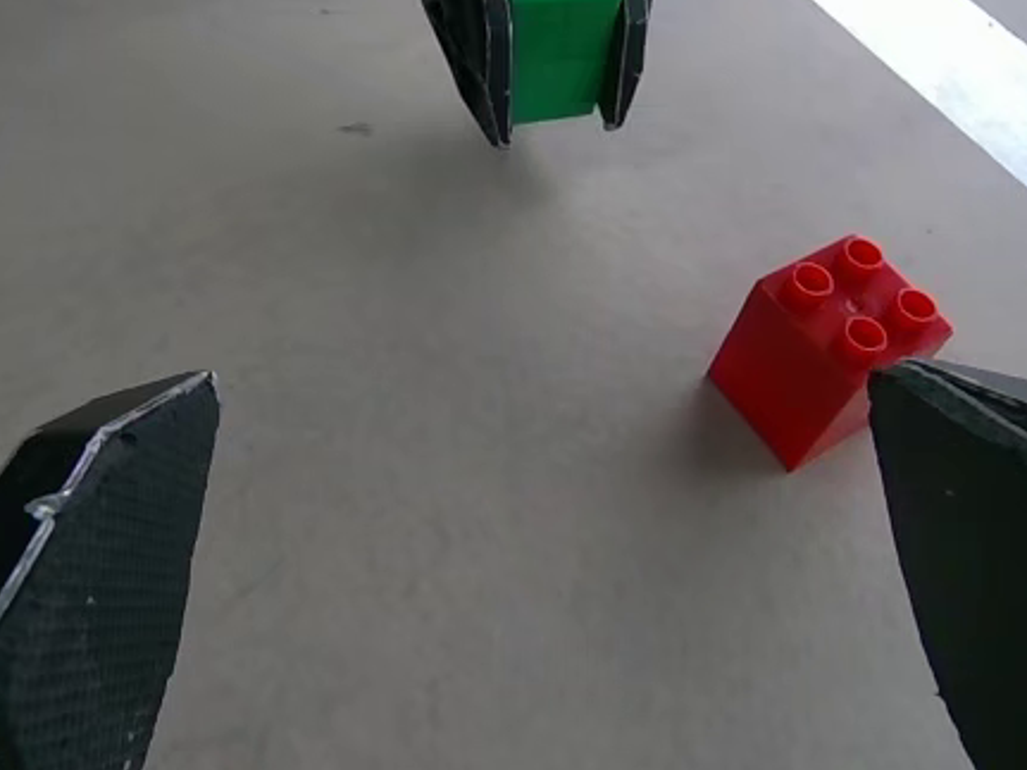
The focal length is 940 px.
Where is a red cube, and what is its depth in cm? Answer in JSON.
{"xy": [839, 315], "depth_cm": 18.8}
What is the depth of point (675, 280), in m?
0.234
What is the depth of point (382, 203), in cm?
24.0
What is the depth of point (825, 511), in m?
0.198
